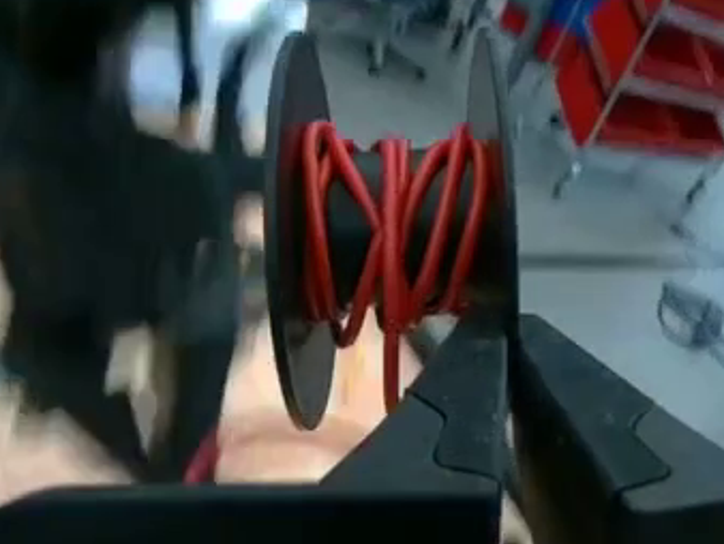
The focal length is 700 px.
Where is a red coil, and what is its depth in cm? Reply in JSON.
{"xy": [412, 303], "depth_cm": 12.3}
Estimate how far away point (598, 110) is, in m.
3.12
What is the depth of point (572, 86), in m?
3.27
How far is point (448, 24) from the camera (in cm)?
404.0
